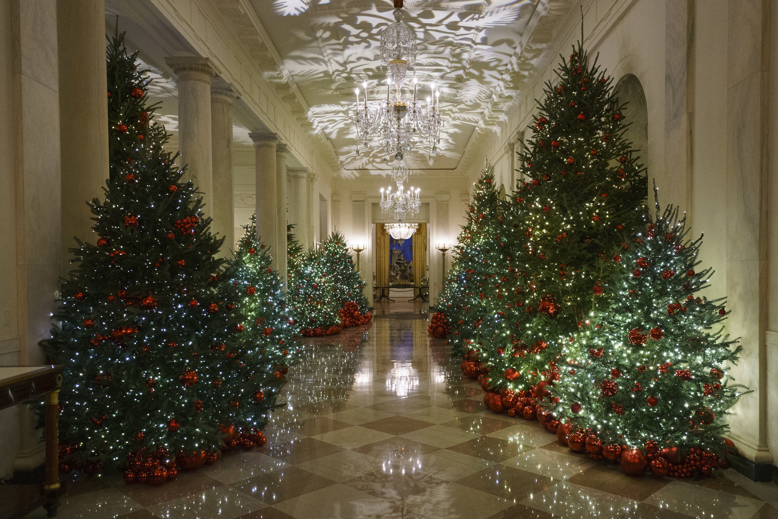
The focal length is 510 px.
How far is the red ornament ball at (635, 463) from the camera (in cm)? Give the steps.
Edge pixels: (633, 448), (633, 476)
Real span ≈ 20.9 cm
Span in pixels = 476 − 448 = 28 px
Distance from the camera = focal length × real span ÷ span in pixels = 510 × 20.9 ÷ 28 = 380.7 cm
